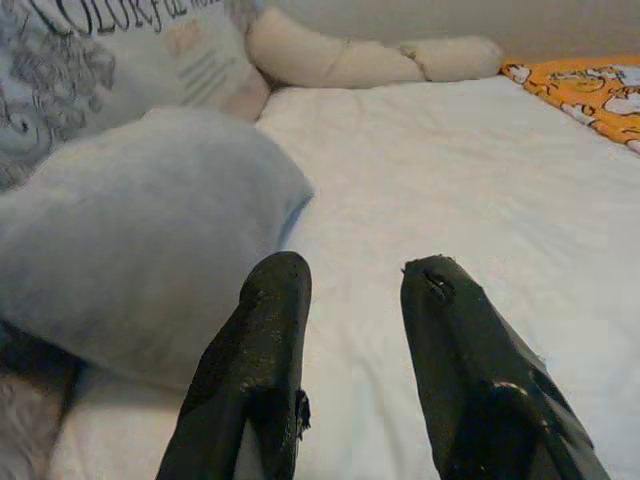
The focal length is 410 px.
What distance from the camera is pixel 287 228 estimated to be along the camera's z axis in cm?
59.1

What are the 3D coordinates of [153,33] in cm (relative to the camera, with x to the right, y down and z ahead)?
(-26.6, -33.4, 65.7)

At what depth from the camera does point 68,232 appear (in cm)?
30.0

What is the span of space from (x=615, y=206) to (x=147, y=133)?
0.631 metres

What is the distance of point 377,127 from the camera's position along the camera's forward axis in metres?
0.916

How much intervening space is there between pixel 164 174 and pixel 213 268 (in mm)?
100

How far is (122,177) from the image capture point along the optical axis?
34.5 cm

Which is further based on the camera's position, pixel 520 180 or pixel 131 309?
pixel 520 180

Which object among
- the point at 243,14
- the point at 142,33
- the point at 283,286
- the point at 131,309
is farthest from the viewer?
the point at 243,14

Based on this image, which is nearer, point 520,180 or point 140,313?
point 140,313

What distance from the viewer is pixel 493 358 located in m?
0.063

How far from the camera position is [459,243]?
1.782 feet

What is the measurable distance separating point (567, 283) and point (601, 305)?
0.135ft

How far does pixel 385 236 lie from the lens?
1.842ft

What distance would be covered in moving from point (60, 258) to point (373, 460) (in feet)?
0.935

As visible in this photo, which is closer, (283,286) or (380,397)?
(283,286)

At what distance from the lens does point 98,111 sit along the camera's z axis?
1.653 ft

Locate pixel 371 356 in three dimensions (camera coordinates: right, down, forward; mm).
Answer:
(48, 108, 398)

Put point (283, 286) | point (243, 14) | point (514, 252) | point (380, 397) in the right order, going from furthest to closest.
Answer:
point (243, 14) > point (514, 252) > point (380, 397) > point (283, 286)

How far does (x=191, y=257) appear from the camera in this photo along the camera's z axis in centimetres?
33.4

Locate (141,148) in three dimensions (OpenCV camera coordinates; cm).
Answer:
(-16.7, -8.9, 38.7)

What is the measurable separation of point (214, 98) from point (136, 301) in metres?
0.645

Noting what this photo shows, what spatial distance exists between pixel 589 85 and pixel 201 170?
3.558 feet
